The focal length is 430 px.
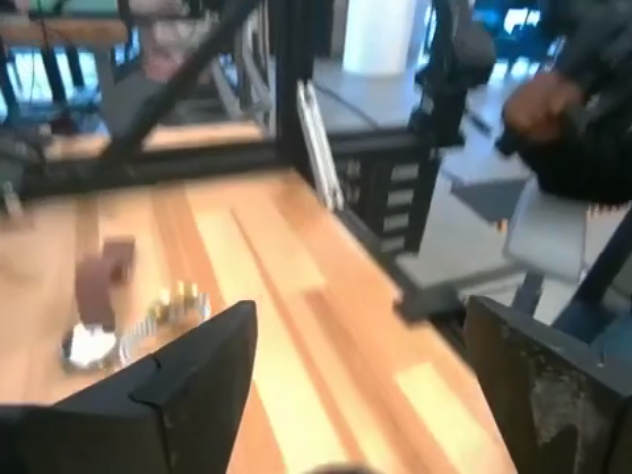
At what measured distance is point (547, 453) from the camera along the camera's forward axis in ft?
0.24

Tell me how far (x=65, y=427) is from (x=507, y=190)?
2.60 meters

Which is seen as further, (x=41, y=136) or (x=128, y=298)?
(x=41, y=136)

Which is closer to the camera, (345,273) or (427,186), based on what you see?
(345,273)

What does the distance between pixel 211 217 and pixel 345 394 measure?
0.820 ft

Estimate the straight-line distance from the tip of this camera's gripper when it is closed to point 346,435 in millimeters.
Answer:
171

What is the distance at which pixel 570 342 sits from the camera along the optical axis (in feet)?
0.26

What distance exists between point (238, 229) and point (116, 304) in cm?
13.9

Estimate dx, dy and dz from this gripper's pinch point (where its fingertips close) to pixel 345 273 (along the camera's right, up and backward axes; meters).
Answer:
(0.013, -0.012, -0.273)

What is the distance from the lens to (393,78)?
13.346 ft

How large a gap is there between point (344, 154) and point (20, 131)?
0.39m

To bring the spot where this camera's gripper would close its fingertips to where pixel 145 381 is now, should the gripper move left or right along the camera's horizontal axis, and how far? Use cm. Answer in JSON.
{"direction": "left", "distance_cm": 3.9}

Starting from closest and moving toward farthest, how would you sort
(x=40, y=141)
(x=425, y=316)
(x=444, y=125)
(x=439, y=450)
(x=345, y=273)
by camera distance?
(x=439, y=450) → (x=425, y=316) → (x=345, y=273) → (x=40, y=141) → (x=444, y=125)

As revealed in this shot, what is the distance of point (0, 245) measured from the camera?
39.2 cm

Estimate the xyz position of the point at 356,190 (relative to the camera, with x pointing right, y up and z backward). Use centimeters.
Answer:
(5.8, 6.7, -61.2)

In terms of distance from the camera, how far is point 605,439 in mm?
60

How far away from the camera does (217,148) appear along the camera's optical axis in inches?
22.05

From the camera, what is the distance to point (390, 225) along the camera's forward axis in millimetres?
665

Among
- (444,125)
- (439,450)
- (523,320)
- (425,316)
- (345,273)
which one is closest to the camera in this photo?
(523,320)

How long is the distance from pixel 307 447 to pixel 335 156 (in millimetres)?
404

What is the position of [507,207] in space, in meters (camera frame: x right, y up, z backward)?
(1.004, 0.155, -2.200)

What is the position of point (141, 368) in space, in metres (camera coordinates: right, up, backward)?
(-0.028, -0.021, -0.068)

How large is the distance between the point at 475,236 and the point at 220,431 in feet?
6.60

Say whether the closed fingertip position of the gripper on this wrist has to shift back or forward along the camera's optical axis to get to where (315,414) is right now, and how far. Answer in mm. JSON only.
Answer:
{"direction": "forward", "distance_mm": 152}

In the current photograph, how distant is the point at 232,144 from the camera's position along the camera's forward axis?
22.31 inches

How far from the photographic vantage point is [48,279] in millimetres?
355
